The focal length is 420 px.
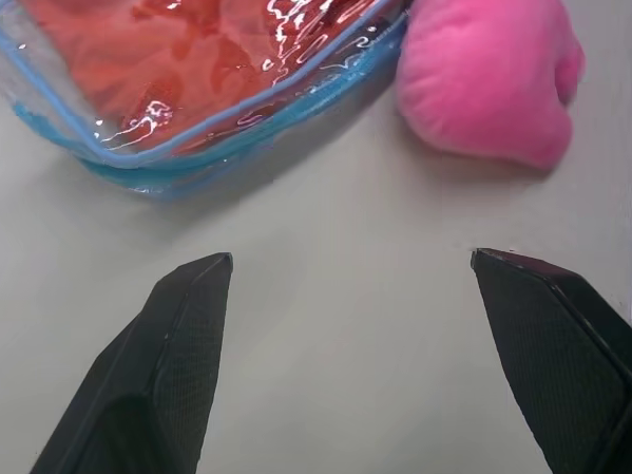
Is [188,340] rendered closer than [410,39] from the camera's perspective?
Yes

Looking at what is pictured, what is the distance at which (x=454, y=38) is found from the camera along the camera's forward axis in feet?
0.583

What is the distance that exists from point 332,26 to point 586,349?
0.610 feet

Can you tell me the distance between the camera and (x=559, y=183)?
8.49 inches

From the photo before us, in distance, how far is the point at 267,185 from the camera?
0.213 metres

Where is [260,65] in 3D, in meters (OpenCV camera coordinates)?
(-0.026, -0.078, 0.189)

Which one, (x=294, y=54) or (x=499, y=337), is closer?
(x=499, y=337)

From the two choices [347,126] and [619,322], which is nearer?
[619,322]

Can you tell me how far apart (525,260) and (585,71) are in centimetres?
21.3

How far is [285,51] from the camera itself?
19.3cm

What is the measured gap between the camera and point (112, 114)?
174mm

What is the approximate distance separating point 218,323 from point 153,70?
0.139m

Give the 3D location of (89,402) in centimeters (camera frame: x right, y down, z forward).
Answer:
(-3.1, 2.3, 5.6)

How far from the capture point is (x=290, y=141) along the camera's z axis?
0.221 m

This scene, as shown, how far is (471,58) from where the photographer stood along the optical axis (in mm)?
176

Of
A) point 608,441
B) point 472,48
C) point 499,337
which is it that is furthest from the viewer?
point 472,48

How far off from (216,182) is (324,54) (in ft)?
0.268

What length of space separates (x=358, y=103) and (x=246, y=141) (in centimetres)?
7.3

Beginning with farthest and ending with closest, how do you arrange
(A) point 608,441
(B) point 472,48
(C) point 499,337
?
(B) point 472,48
(C) point 499,337
(A) point 608,441

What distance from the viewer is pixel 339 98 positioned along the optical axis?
0.207m

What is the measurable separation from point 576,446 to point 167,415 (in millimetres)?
63

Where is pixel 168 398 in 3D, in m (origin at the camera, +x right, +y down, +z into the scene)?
(-0.022, 0.024, 0.061)

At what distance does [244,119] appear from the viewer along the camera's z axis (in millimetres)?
183
